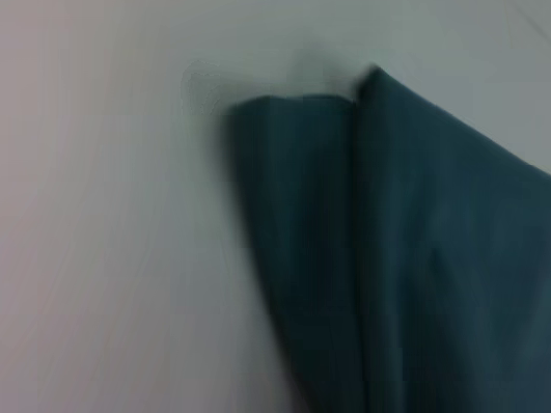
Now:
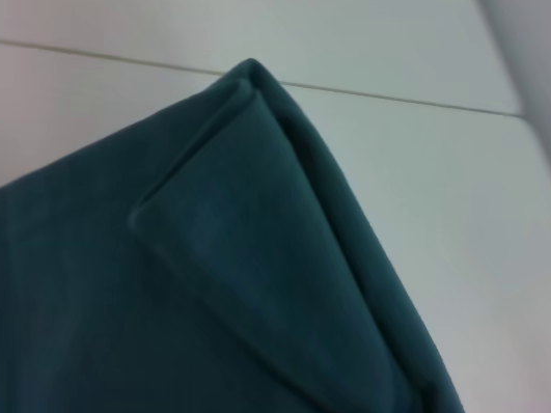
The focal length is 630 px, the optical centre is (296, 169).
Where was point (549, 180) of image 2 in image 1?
out of view
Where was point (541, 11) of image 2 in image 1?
out of view
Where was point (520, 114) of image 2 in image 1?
out of view
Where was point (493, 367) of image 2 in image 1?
out of view
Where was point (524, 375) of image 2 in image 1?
out of view
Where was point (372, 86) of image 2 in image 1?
out of view
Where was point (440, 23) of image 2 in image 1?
out of view
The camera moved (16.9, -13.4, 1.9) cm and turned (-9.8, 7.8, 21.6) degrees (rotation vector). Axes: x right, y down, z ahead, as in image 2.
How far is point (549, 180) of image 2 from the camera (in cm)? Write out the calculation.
Match in image 1: out of view, so can't triangulate
Depth by eye ~ 75.7 cm
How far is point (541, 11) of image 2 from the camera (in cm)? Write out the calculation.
Match in image 1: out of view, so can't triangulate
Depth by eye ~ 83.2 cm
